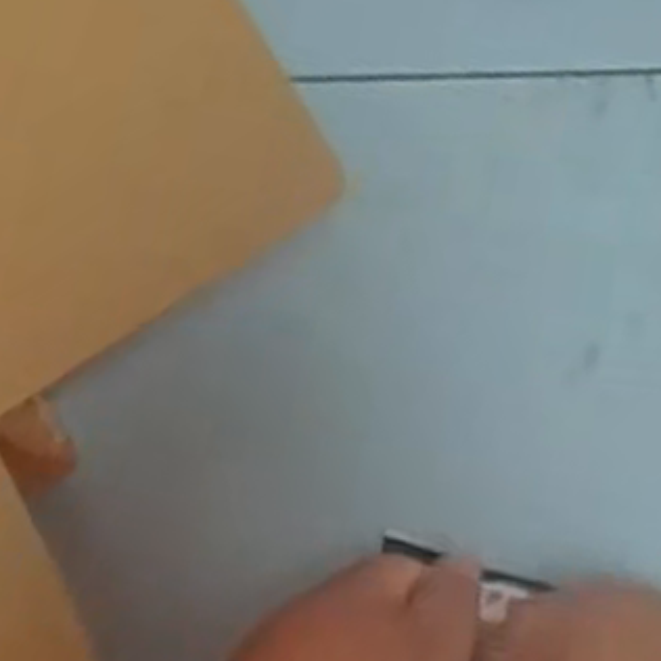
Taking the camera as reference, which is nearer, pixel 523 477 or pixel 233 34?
pixel 233 34

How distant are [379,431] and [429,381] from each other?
1.13 inches

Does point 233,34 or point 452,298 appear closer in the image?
point 233,34

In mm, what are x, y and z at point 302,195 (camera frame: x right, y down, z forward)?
(-9, -44, 463)

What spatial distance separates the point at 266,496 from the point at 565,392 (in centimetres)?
12.7

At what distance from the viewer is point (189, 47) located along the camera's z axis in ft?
1.57

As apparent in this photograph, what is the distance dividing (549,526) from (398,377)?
0.09 meters

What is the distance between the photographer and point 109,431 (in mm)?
580

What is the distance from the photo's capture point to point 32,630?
0.46m

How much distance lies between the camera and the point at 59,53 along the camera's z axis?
1.589ft

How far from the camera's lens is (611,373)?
0.58 meters

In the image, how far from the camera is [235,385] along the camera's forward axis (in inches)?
23.22

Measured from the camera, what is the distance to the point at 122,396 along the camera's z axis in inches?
22.93

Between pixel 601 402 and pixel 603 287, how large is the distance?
4.7 cm

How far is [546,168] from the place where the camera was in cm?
59.5

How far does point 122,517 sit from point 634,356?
0.21 metres

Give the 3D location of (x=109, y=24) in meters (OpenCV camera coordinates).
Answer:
(-0.074, -0.103, 0.484)

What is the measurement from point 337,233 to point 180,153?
13.6 cm

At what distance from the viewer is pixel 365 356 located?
59.4cm

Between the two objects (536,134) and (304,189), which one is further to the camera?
(536,134)

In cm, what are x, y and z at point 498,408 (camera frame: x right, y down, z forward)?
(6.9, 3.2, 58.6)
